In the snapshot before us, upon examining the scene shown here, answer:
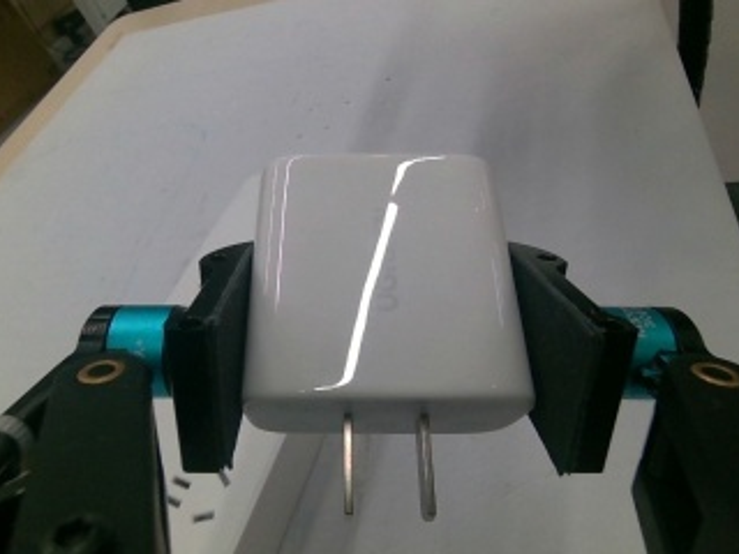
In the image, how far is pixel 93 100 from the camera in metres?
0.455

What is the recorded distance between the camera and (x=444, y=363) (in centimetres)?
8.1

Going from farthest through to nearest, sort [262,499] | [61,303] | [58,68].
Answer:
1. [58,68]
2. [61,303]
3. [262,499]

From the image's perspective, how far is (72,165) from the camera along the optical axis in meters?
0.388

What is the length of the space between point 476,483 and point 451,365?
11.5 cm

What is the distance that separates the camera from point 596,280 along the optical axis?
217 mm

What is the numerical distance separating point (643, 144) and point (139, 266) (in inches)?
11.11

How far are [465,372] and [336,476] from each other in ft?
0.418

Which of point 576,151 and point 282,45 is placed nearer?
point 576,151

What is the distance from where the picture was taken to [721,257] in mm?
211

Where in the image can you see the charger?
(379, 287)

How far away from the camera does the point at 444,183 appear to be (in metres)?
0.097

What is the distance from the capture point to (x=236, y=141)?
34.9cm

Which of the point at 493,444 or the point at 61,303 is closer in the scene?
the point at 493,444

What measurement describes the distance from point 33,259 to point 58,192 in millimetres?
70

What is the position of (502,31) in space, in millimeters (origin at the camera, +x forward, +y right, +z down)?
(353, 91, -170)

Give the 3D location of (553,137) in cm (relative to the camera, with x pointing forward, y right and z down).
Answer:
(27.7, 9.8, -7.5)

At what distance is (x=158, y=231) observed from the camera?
307 mm
